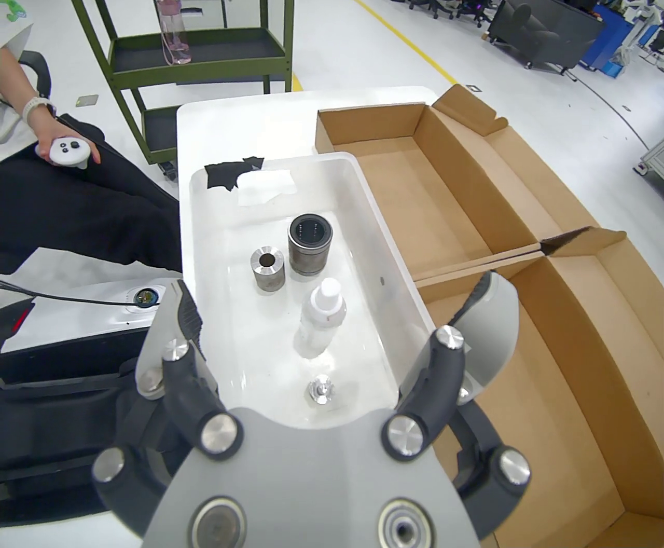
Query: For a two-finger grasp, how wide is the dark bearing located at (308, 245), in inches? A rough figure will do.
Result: 2 in
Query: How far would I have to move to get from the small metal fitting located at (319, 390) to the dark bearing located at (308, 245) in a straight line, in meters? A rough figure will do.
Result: 0.16 m
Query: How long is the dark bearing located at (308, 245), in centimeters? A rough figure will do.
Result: 8 cm
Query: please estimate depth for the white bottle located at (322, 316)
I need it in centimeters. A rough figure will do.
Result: 20 cm
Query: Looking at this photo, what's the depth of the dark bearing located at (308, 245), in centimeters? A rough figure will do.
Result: 27 cm
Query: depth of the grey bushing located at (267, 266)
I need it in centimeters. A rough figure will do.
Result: 29 cm
